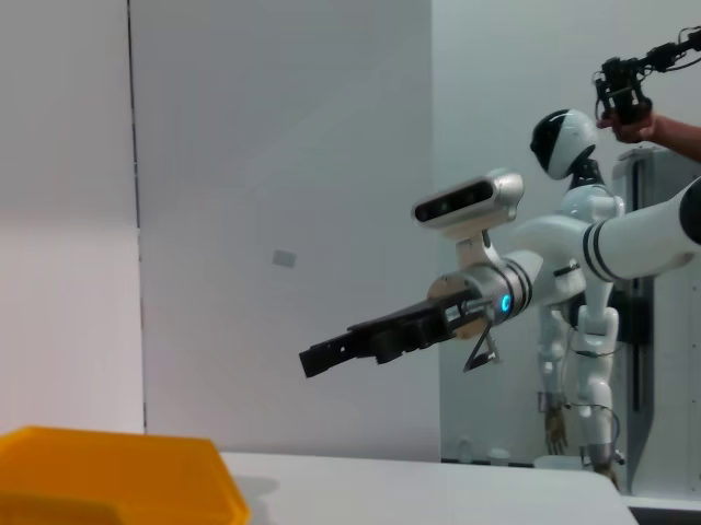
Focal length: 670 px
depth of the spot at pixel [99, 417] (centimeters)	80
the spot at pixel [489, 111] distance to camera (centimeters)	269
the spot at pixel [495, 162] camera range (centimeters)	270
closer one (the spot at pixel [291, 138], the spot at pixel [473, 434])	spot at pixel [291, 138]
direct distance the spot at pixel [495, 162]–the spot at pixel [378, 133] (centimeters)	193
